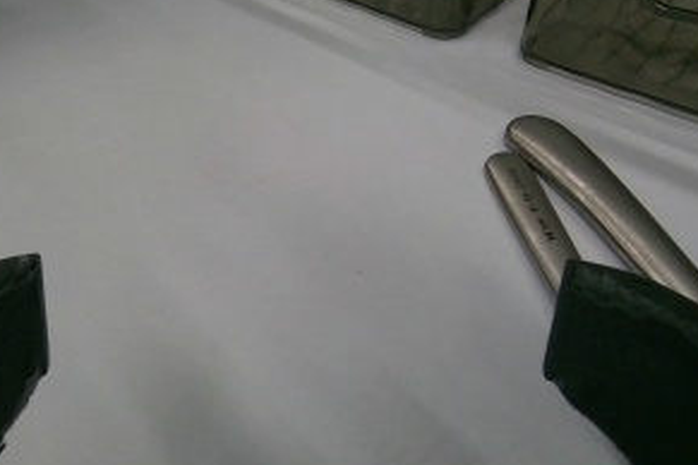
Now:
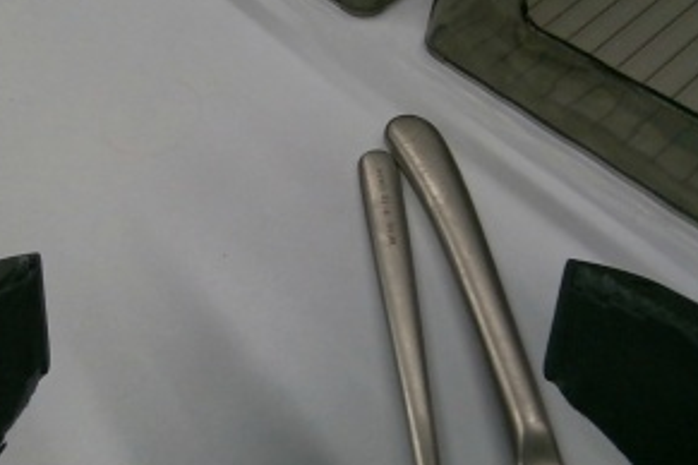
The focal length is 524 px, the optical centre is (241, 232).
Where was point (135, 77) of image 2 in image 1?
[224, 113]
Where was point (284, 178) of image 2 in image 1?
[405, 189]
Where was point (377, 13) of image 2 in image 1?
[462, 33]
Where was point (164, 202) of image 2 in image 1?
[278, 225]
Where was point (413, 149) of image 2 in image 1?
[543, 147]
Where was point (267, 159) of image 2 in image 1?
[382, 173]
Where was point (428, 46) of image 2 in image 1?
[525, 55]
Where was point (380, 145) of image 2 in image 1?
[502, 148]
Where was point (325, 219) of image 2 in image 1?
[462, 225]
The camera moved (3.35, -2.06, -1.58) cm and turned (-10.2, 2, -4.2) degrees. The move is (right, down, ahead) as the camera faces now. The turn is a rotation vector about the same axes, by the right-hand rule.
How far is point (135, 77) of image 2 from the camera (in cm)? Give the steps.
In image 1: (224, 113)
Lens distortion: small
Without the rotation = (224, 113) rotated by (10.2, -2, 4.2) degrees = (217, 8)
Disparity in x = 217 - 135 = 82 px
Pixels from centre = 217 - 241 = -24 px
Depth = (focal length × move right - pixels from centre × move ahead) / disparity = (524 × 3.35 - (-24) × (-1.58)) / 82 = (1755.4 - 37.92) / 82 = 1717.48 / 82 = 20.9 cm
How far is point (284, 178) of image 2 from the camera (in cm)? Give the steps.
In image 1: (405, 189)
Lens distortion: small
Without the rotation = (405, 189) rotated by (10.2, -2, 4.2) degrees = (396, 106)
Disparity in x = 396 - 284 = 112 px
Pixels from centre = 396 - 241 = 155 px
Depth = (focal length × move right - pixels from centre × move ahead) / disparity = (524 × 3.35 - 155 × (-1.58)) / 112 = (1755.4 - (-244.9)) / 112 = 2000.3 / 112 = 17.9 cm
